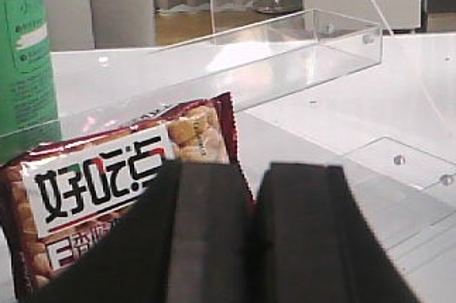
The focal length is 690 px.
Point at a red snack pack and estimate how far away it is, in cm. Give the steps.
Position in the image: (60, 195)
Opposite edges: (4, 232), (234, 136)
Size in the image = sqrt((234 - 4)**2 + (232 - 136)**2) = 249 px
Real size ~ 13.3 cm
Distance from the camera = focal length * real size / size in the image = 690 * 13.3 / 249 = 36.9 cm
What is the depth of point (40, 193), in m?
0.335
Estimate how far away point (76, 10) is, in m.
1.475
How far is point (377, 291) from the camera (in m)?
0.082
